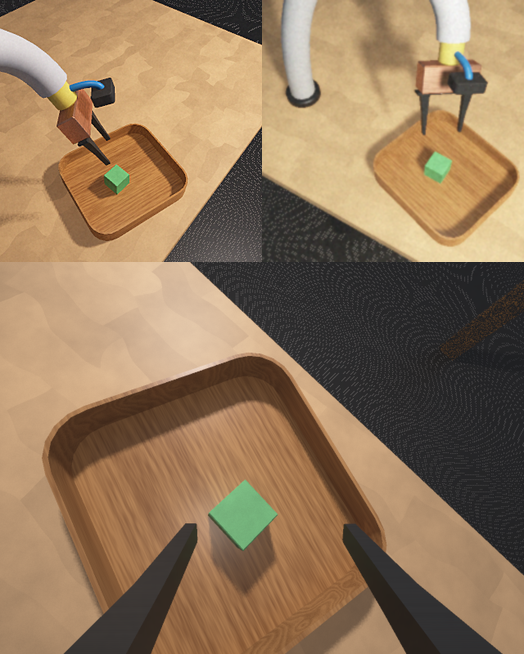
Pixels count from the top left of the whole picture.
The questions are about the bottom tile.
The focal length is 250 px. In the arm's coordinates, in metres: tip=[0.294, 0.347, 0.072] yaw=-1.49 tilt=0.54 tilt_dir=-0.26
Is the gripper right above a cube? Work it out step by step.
Cube: pixel (242, 515)
Where the gripper would land: (243, 531)
Gap right in the image ≈ -0.001 m
Gap up in the image ≈ 0.013 m
Image right, in the arm's axes = (cos(yaw), sin(yaw)) = (cos(-1.49), sin(-1.49)) = (0.081, -0.997)
Image up, in the arm's axes = (-sin(yaw), cos(yaw)) = (0.997, 0.081)
Move = gap right × image right + gap up × image up = -0.001 × (0.081, -0.997) + 0.013 × (0.997, 0.081) = (0.013, 0.002) m
Goal = tip + move = (0.294, 0.347) + (0.013, 0.002) = (0.307, 0.349) m
Distance to move = √(0.013² + 0.002²) = 0.013 m
Lined up (within 0.02 m)? 0.013 < 0.02, so yes
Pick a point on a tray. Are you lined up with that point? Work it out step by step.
Tray: pixel (185, 469)
Where the gripper would land: (243, 531)
Gap right in the image ≈ -0.057 m
Gap up in the image ≈ 0.063 m
Image right, in the arm's axes = (cos(yaw), sin(yaw)) = (cos(-1.49), sin(-1.49)) = (0.081, -0.997)
Image up, in the arm's axes = (-sin(yaw), cos(yaw)) = (0.997, 0.081)
Move = gap right × image right + gap up × image up = -0.057 × (0.081, -0.997) + 0.063 × (0.997, 0.081) = (0.058, 0.062) m
Goal = tip + move = (0.294, 0.347) + (0.058, 0.062) = (0.352, 0.409) m
Distance to move = √(0.058² + 0.062²) = 0.085 m
Lined up (within 0.02 m)? 0.085 ≥ 0.02, so no
